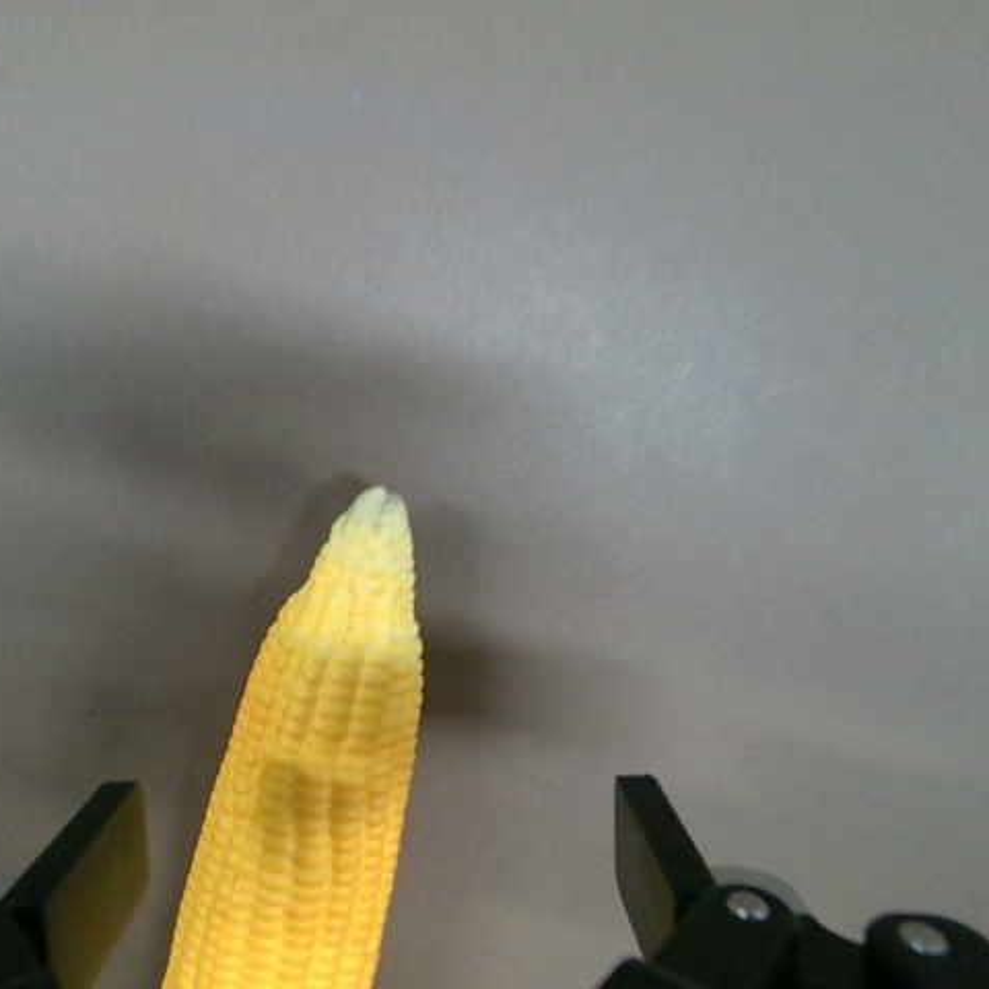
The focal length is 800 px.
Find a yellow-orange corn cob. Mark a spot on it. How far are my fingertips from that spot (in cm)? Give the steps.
Where the fingertips would meet: pixel (383, 788), depth ≈ 16.4 cm
Yellow-orange corn cob: pixel (291, 880), depth ≈ 16.8 cm
Ahead = object depth - fingertip depth = 16.8 - 16.4 = 0.4 cm
Right of the fingertips ≈ -2.0 cm
Down from the fingertips ≈ 2.1 cm
Distance = sqrt(ahead^2 + right^2 + down^2) = sqrt(0.4^2 + (-2.0)^2 + 2.1^2) = 2.9 cm
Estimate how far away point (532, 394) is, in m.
0.194
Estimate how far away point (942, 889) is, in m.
0.216
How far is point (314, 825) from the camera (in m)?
0.167
